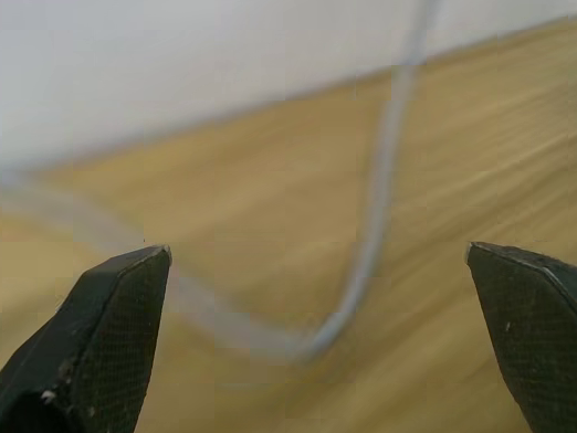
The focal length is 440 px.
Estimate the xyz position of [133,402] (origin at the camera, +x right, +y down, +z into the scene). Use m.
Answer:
(-0.028, 0.033, 0.077)

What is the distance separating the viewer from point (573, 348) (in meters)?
0.067

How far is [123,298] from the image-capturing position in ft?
0.241

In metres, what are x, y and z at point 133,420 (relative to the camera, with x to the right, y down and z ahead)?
(-0.027, 0.036, 0.076)

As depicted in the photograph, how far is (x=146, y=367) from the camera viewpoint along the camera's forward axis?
8.5 centimetres

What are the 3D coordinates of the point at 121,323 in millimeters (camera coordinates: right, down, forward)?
(-28, 18, 73)

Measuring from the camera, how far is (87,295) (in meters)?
0.070

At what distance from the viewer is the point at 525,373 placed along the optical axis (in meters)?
0.080

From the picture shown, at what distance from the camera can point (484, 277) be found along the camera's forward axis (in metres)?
0.096

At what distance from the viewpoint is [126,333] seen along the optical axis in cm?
7.5

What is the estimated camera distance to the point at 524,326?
8.1 centimetres

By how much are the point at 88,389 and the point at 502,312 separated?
7.7 centimetres

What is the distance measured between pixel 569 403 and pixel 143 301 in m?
0.075

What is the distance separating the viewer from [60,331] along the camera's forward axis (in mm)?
63

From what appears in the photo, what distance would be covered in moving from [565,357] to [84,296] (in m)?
0.077
